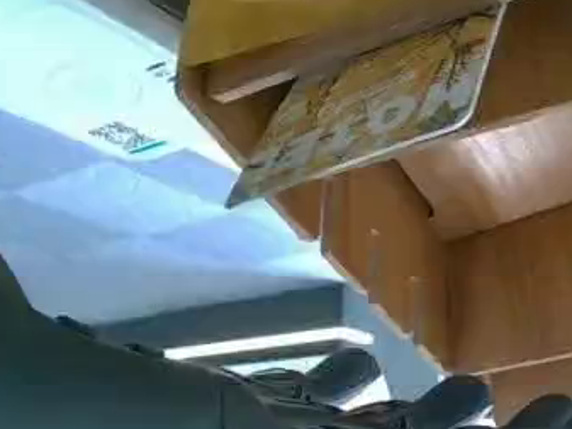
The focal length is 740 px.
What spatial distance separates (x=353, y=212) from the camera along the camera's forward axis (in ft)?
0.746

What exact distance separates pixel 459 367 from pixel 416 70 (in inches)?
5.68

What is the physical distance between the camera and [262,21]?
6.72 inches

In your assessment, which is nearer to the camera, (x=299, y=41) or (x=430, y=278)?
(x=299, y=41)

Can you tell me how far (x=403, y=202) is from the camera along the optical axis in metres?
0.249

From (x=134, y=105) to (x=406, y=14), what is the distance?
0.483ft

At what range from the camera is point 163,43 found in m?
0.235

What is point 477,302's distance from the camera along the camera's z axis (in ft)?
0.813

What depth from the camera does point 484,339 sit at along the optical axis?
0.792 feet

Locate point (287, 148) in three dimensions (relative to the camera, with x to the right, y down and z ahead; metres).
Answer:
(0.001, -0.012, 0.142)

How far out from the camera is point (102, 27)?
0.229 m

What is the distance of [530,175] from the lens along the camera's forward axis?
22.6cm

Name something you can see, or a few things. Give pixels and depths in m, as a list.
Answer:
- card (374, 102): 0.133 m

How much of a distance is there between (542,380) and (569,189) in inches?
2.87

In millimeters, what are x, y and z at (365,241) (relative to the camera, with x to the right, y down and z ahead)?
(25, 8, 230)

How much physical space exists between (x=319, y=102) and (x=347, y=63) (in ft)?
0.042
